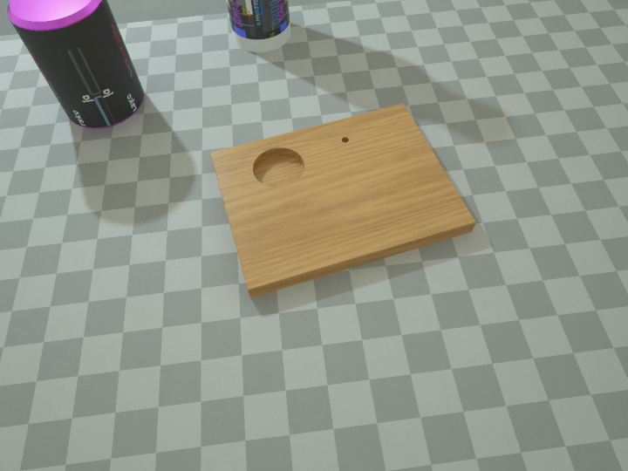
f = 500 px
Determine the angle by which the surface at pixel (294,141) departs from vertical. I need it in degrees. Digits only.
90

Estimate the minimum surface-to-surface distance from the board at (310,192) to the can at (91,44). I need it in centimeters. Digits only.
10.0

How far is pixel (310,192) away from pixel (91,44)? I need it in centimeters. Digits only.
21.0

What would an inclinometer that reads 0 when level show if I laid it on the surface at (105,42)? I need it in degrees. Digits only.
90

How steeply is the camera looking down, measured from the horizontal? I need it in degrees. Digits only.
57

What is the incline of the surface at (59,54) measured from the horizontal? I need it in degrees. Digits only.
90

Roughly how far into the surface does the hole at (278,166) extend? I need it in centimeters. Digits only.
1.0

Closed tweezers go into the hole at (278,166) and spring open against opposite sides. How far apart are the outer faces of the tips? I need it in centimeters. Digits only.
4.3

